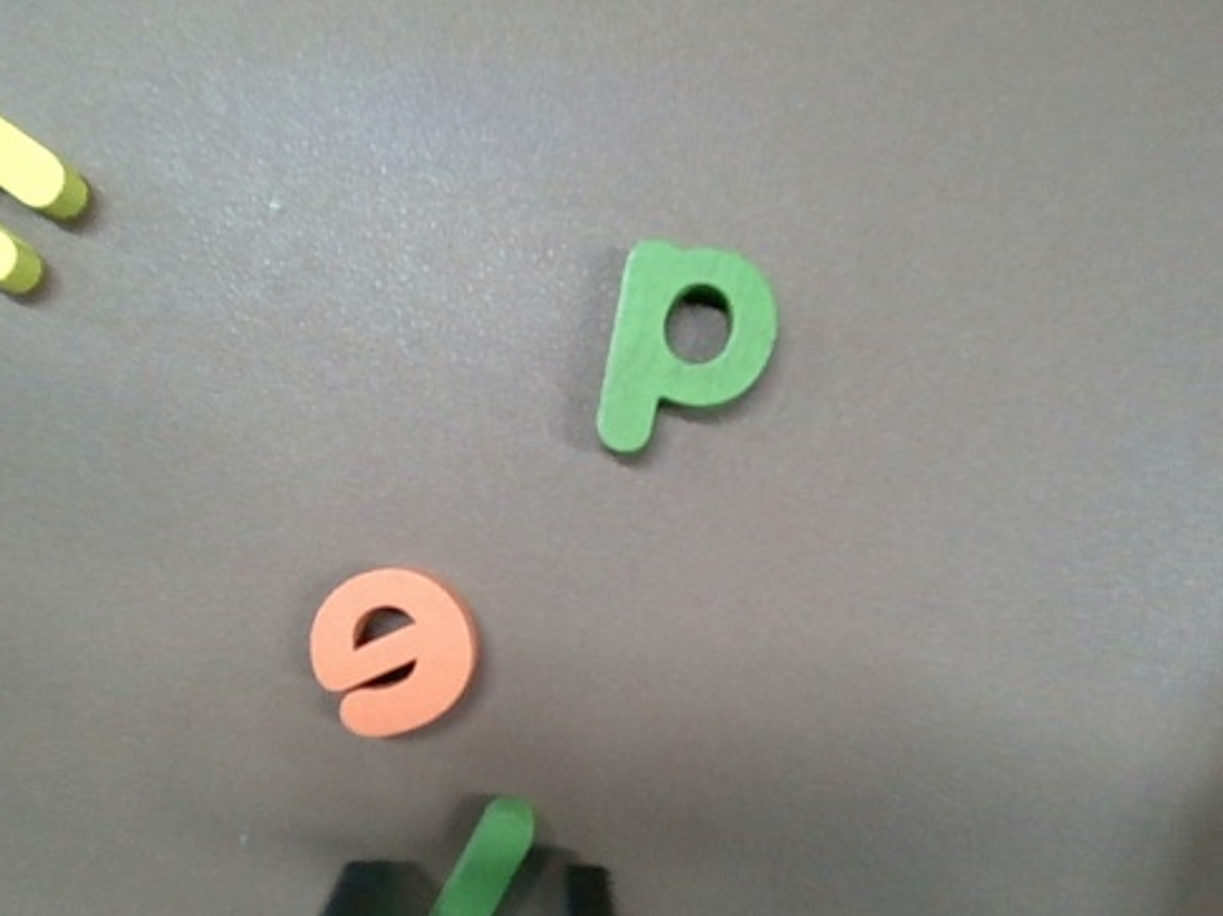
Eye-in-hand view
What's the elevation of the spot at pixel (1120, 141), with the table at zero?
0.0 cm
